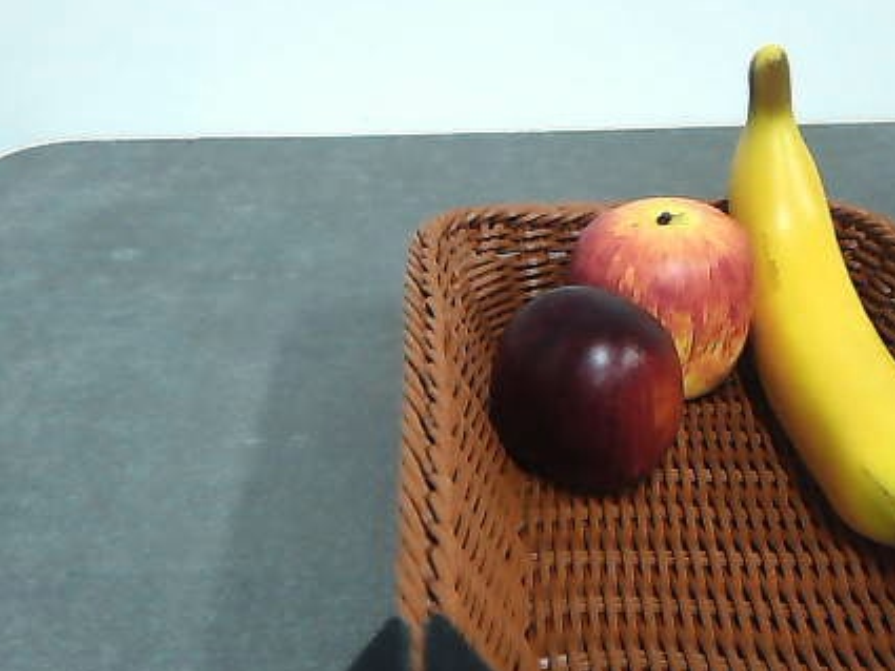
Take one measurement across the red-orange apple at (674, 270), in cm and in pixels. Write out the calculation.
Physical size ≈ 7.0 cm
Opposite edges: (612, 206), (745, 344)
Size in pixels = sqrt((745 - 612)^2 + (344 - 206)^2) = 192 px
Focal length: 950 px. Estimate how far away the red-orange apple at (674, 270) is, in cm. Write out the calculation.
Depth = focal length * physical size / size in pixels = 950 * 7.0 / 192 = 34.6 cm
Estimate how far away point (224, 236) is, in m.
0.543
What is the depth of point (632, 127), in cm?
70.4
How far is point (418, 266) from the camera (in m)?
0.360
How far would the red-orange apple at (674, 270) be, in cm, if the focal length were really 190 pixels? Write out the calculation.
Depth = focal length * physical size / size in pixels = 190 * 7.0 / 192 = 6.9 cm
